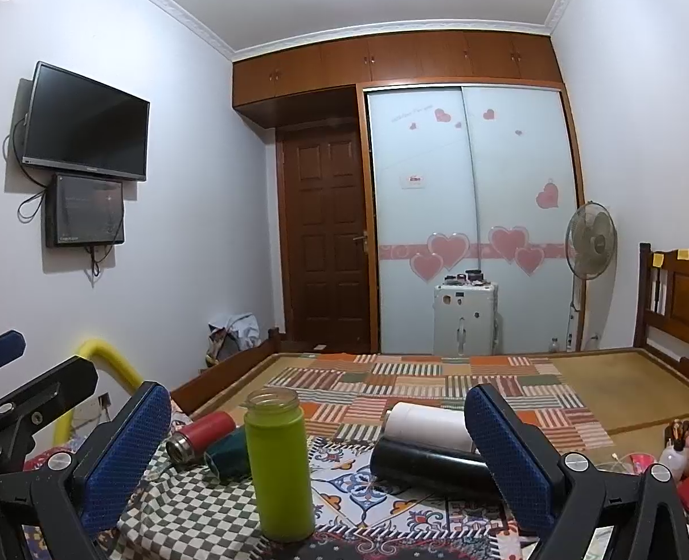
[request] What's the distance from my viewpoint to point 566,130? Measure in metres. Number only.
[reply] 2.0
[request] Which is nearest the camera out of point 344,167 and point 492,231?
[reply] point 492,231
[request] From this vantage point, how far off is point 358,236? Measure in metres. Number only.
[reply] 3.0
